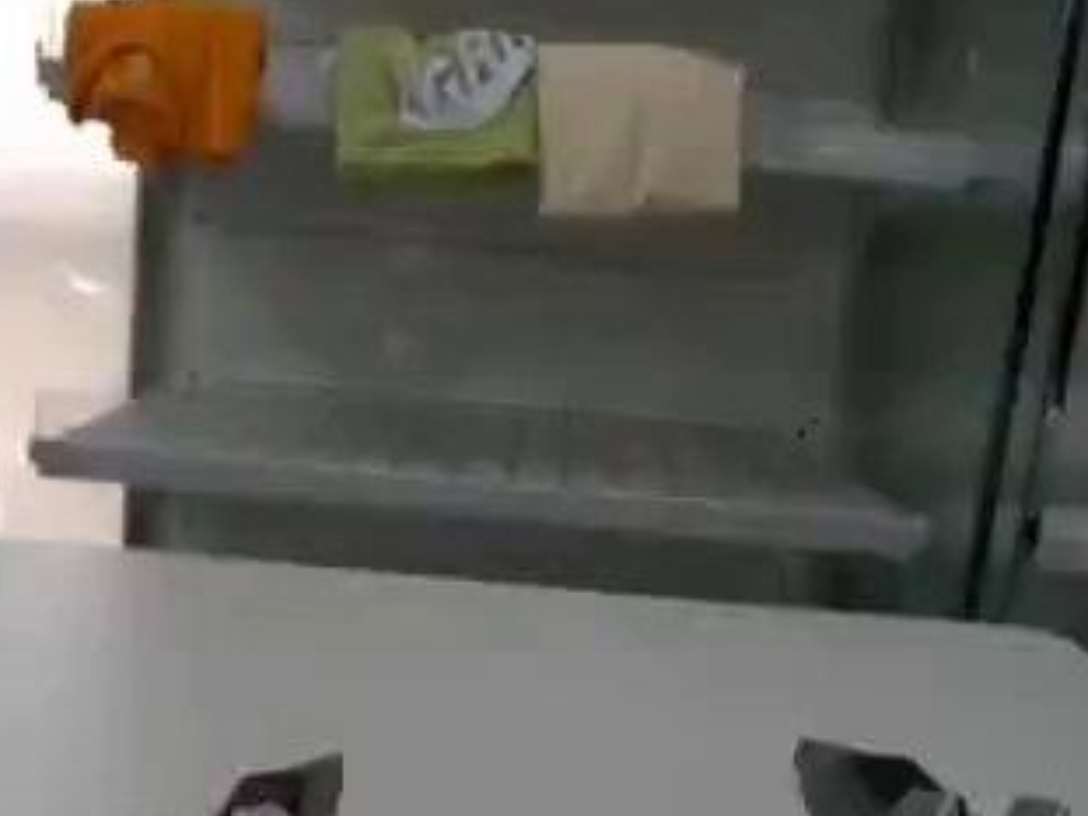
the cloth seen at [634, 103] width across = 19 cm
